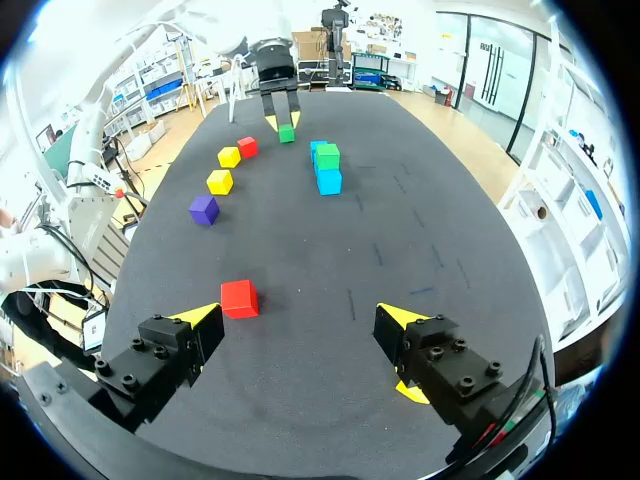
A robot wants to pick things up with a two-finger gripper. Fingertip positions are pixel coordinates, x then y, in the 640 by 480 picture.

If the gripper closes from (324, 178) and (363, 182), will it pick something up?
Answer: No

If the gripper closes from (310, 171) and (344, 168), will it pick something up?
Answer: Yes

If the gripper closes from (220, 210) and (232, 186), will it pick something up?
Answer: No

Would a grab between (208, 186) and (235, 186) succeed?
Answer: Yes

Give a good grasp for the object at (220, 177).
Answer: [[201, 191], [242, 184]]

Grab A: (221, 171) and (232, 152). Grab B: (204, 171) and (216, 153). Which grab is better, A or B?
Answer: A

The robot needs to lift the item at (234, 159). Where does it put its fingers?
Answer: [[215, 162], [246, 161]]

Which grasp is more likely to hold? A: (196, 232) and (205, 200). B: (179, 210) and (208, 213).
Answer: A

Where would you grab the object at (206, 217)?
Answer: [[194, 233], [218, 196]]

